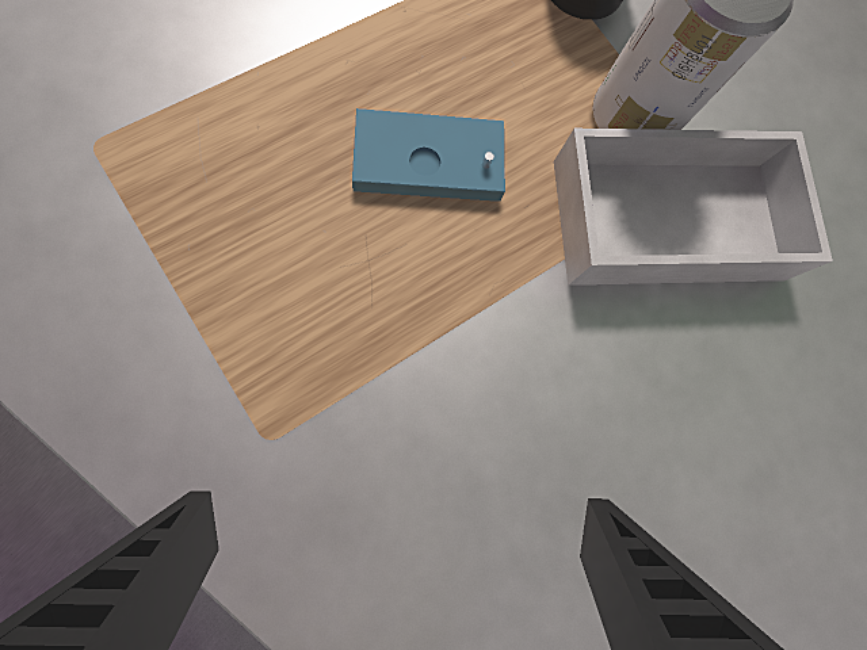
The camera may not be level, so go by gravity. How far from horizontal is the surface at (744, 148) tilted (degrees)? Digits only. 90
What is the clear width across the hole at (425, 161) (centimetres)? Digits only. 2.1
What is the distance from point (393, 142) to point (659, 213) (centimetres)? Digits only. 19.3
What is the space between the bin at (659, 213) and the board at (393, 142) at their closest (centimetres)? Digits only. 4.0
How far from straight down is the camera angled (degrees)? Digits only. 15
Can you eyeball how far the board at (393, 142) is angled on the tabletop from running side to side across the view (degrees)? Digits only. 1
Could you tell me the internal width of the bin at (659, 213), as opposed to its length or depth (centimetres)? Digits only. 8.2
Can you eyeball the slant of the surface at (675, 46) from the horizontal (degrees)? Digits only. 90
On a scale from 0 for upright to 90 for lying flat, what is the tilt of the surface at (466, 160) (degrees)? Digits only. 90
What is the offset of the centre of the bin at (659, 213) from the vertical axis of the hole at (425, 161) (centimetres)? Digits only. 18.1
